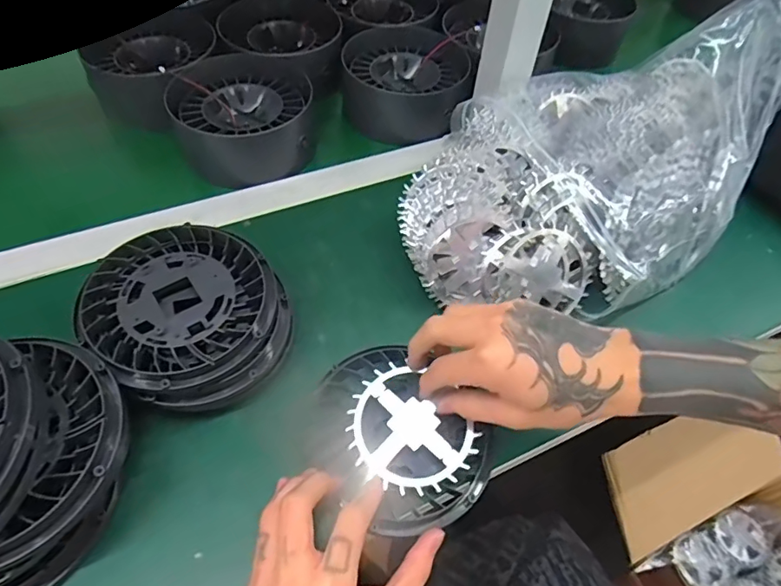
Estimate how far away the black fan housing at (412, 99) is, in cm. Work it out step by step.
Edges: (341, 85), (473, 85)
True span ≈ 15.2 cm
Span in the image = 473 - 341 = 132 px
Focal length ≈ 510 px
Distance from the camera = focal length × true span / span in the image = 510 × 15.2 / 132 = 58.7 cm
